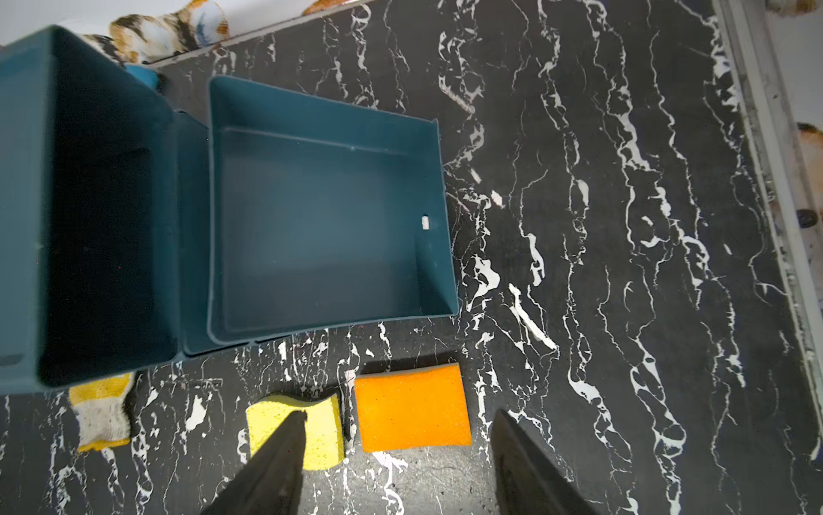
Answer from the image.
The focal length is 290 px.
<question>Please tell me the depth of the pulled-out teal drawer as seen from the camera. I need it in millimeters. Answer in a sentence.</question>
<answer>Relative to the camera, the pulled-out teal drawer sits at a depth of 282 mm.</answer>
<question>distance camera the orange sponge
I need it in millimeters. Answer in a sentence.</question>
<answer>The depth of the orange sponge is 297 mm.</answer>
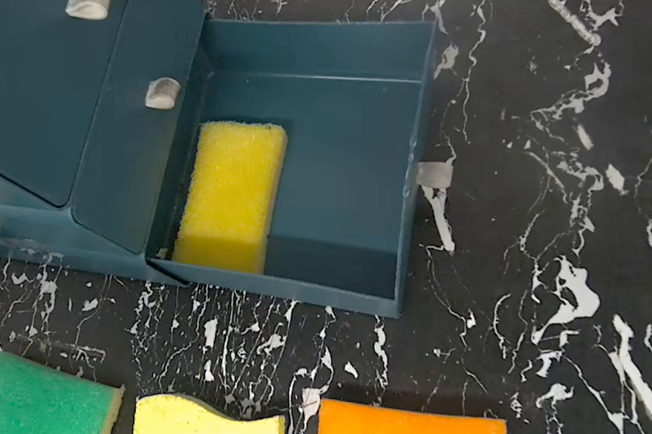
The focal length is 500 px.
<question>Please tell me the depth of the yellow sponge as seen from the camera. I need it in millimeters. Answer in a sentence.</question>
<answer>Relative to the camera, the yellow sponge sits at a depth of 385 mm.</answer>
